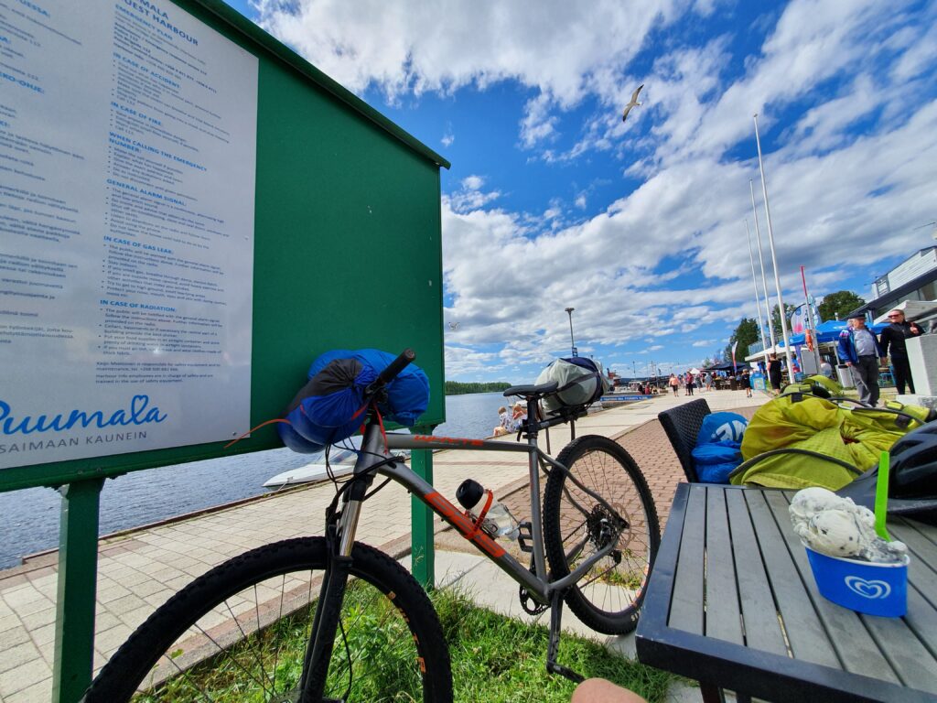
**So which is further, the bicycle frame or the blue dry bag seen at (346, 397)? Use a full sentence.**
When the bicycle frame and the blue dry bag seen at (346, 397) are compared by camera distance, the farther is the bicycle frame.

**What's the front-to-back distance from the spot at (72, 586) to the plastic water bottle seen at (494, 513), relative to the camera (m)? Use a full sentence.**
The depth offset of the plastic water bottle seen at (494, 513) relative to the spot at (72, 586) is 0.41 meters.

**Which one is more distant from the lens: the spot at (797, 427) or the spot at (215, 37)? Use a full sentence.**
Comparing the spot at (215, 37) and the spot at (797, 427), the more distant object is the spot at (797, 427).

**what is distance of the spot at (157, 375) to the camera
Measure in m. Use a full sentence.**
In this image, the depth of the spot at (157, 375) is roughly 1.22 meters.

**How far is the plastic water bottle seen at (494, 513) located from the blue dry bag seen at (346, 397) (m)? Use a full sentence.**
The direct distance between the plastic water bottle seen at (494, 513) and the blue dry bag seen at (346, 397) works out to 0.66 meters.

